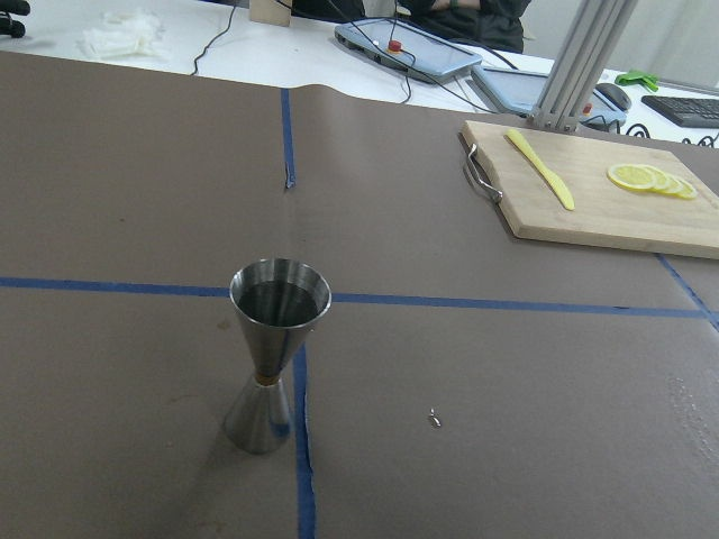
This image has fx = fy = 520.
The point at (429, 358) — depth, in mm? 391 mm.
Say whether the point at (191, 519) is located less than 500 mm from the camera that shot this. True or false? True.
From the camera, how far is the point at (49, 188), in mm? 450 mm.
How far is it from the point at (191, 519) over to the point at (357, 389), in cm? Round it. 13 cm.
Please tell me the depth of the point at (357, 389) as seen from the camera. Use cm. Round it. 36 cm.
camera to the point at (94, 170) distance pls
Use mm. 482 mm.
